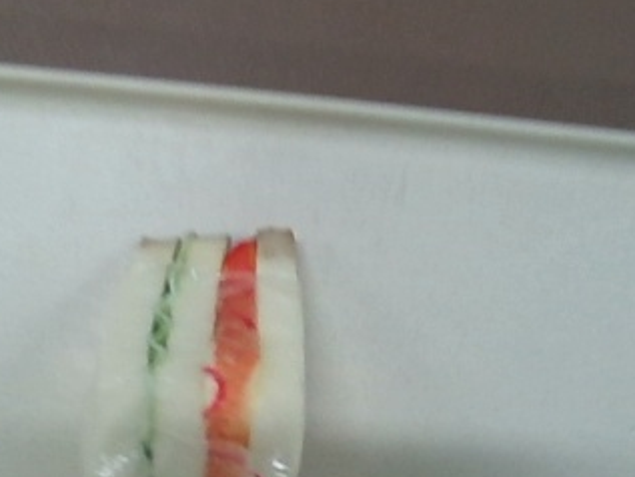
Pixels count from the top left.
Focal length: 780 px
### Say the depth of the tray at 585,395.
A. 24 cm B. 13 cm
A

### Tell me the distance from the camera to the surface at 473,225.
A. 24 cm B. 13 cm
A

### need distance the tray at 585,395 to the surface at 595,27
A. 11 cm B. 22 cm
A

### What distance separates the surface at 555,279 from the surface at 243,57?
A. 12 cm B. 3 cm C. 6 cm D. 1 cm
A

